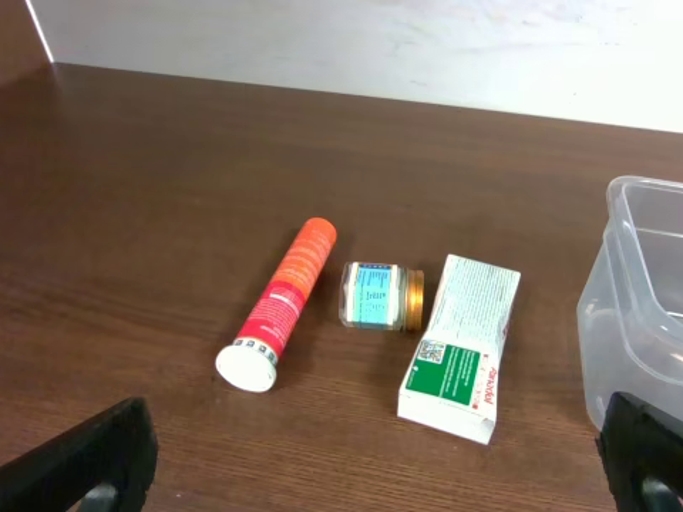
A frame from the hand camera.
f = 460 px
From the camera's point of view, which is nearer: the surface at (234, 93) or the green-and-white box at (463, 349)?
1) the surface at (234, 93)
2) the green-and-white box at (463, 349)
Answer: 2
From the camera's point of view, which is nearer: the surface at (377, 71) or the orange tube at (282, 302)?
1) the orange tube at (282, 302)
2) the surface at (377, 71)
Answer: 1
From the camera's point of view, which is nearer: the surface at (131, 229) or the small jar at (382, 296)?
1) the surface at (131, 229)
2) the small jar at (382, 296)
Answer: 2
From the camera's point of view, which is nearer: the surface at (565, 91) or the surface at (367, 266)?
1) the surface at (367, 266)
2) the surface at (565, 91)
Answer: 1
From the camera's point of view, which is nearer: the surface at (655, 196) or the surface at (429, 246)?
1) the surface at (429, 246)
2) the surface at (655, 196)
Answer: 2
